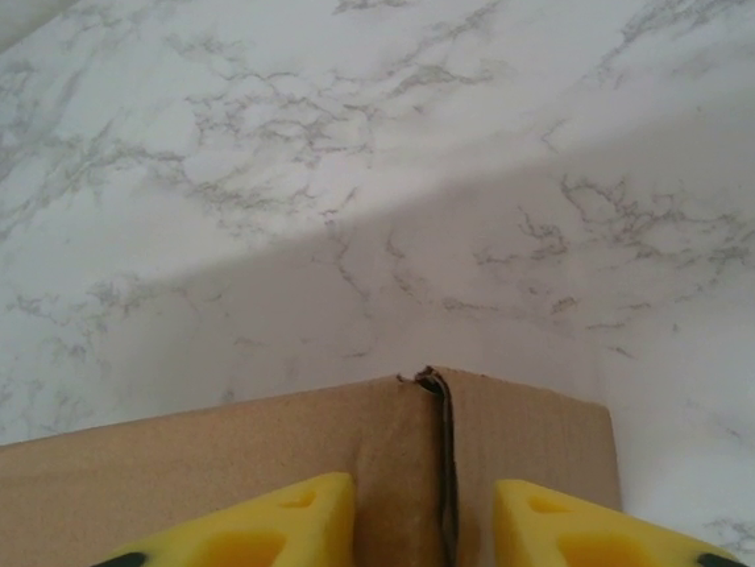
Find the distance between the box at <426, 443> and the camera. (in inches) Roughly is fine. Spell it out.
Four inches
